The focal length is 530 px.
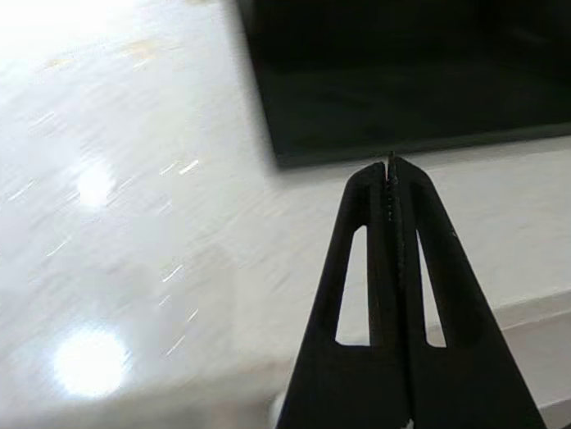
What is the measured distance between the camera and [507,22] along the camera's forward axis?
388 mm

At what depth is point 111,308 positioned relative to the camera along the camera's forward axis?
0.282 metres

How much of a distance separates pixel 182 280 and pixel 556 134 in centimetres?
27.6

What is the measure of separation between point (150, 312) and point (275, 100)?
0.163 meters

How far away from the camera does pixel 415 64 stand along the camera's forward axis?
389 millimetres

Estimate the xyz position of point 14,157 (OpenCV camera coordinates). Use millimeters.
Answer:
(-164, -35, 336)

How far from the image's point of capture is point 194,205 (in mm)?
319

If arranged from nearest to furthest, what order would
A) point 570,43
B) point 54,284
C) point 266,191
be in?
1. point 54,284
2. point 266,191
3. point 570,43

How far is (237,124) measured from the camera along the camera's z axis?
35.8 cm

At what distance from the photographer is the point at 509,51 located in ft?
1.298

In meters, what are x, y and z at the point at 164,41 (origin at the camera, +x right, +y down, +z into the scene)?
(-0.091, -0.131, 0.404)

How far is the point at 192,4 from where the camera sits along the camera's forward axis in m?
0.434

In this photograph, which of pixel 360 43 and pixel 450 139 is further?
pixel 360 43

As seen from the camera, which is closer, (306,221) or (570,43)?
(306,221)

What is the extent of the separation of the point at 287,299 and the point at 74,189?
5.68 inches

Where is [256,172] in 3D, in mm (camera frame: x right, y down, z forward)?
(-18, -26, 335)

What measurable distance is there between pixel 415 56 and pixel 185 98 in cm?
17.6

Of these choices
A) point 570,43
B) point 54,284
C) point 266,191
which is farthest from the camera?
point 570,43

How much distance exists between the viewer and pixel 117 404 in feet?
0.839

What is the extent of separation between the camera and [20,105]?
361mm

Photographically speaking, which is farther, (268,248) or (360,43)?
(360,43)

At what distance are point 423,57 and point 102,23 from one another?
0.815 feet
